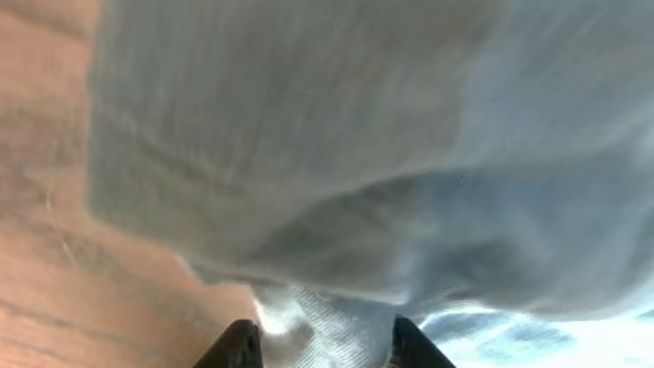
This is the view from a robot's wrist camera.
Prompt: The surface at column 14, row 364 and the surface at column 286, row 214: which one is nearer to the camera?
Response: The surface at column 286, row 214.

Prompt: Distance of the surface at column 183, row 56 from the lens?
Response: 3.5 inches.

Prompt: What's the distance to the surface at column 17, row 277 from the camera position?
Response: 4.9 inches.

Prompt: Is the surface at column 68, row 206 nearer than 2.9 inches to the camera or not? Return a boolean.
Response: False

Prompt: Please determine how far apart the surface at column 68, row 206 and the surface at column 286, row 214 are.
Response: 2.0 inches.

